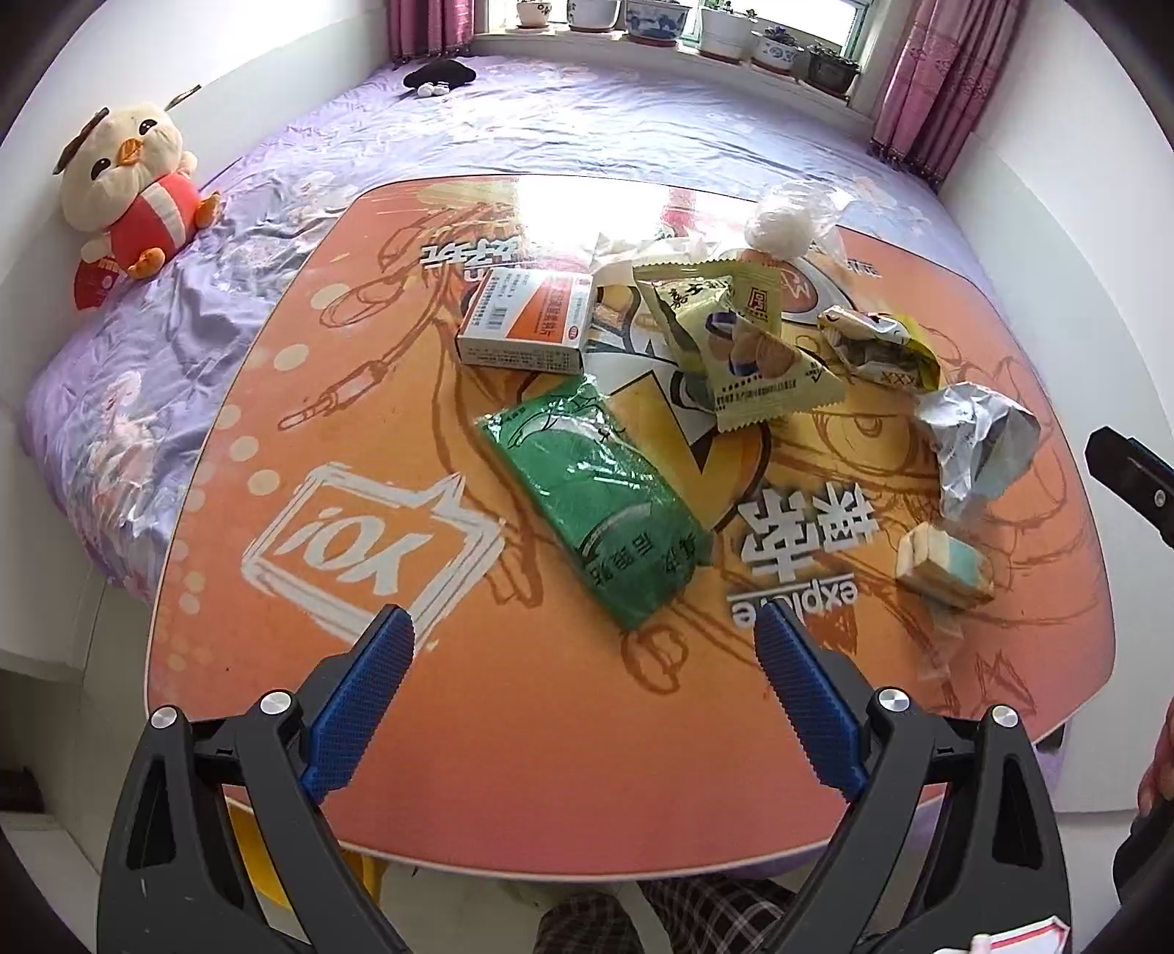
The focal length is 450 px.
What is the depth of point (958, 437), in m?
0.151
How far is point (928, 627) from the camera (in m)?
0.138
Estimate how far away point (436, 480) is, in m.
0.154
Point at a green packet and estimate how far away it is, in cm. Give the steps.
Pixel: (633, 538)
Endpoints: (553, 527), (643, 457)
Apparent size = √((643 - 553)² + (527 - 457)²) = 114 px
Actual size ≈ 3.8 cm
Depth = focal length · actual size / apparent size = 450 · 3.8 / 114 = 15.0 cm
